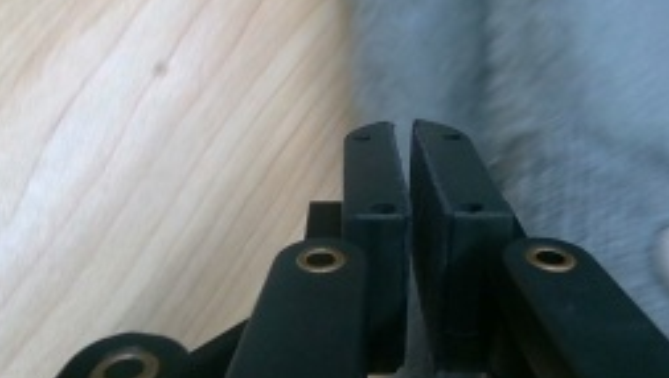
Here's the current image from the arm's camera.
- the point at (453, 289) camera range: 8.2 centimeters
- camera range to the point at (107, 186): 15.9 centimeters
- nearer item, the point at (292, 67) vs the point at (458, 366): the point at (458, 366)
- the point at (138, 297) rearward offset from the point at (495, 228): 6.8 centimeters
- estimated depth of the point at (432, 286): 8.7 centimeters
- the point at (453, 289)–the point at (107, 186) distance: 11.1 centimeters
